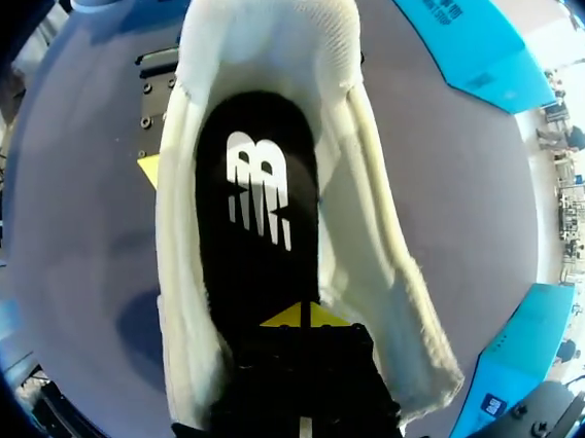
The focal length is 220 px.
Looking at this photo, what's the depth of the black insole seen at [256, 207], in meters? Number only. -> 0.101
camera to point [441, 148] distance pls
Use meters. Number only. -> 0.177
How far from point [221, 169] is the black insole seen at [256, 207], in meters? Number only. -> 0.025
